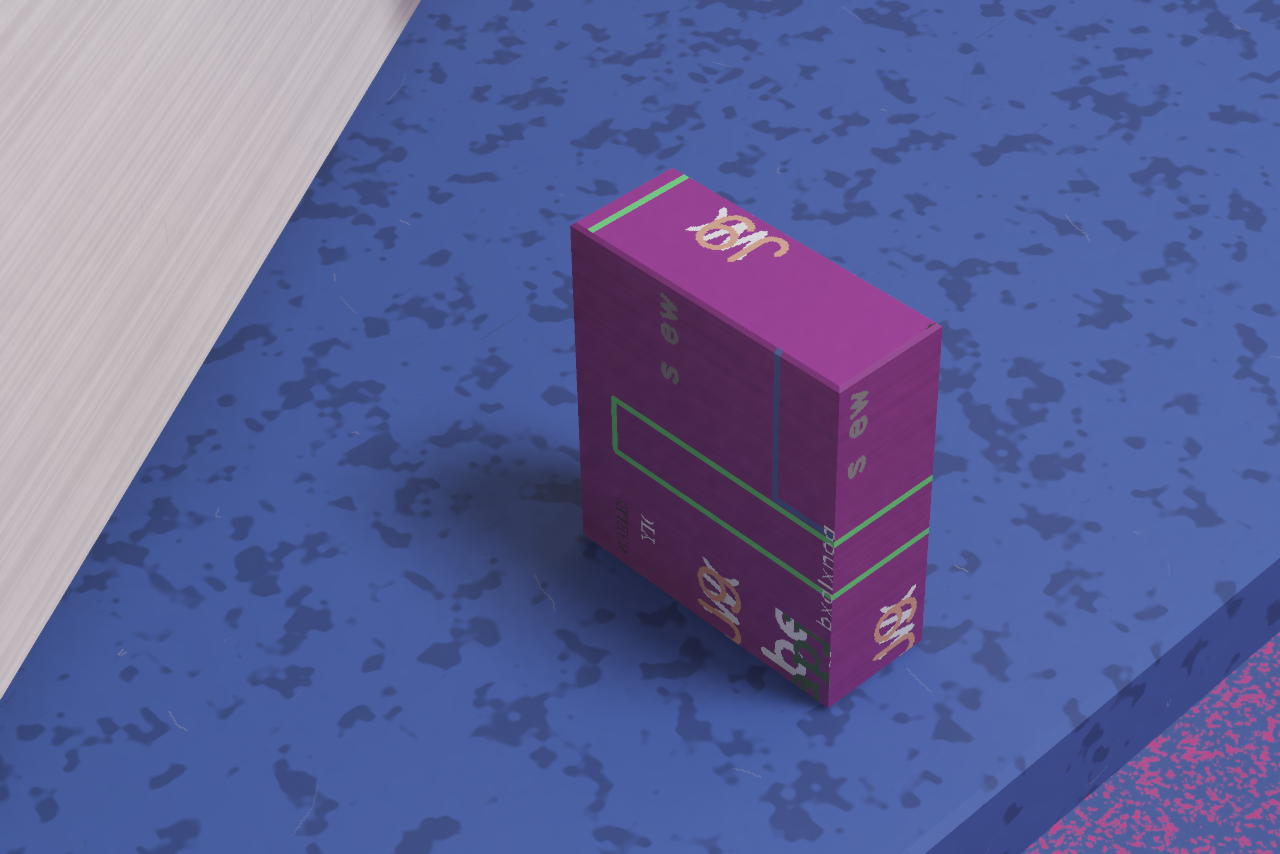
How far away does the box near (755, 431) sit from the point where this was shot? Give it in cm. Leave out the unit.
51.7
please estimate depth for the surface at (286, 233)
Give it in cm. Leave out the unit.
66.7
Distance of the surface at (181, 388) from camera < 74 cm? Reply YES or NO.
YES
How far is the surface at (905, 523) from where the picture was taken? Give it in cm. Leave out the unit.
53.1
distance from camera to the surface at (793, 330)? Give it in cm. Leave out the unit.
50.5
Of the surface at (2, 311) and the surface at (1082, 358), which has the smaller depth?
surface at (2, 311)
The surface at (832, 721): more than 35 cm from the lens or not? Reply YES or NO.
YES
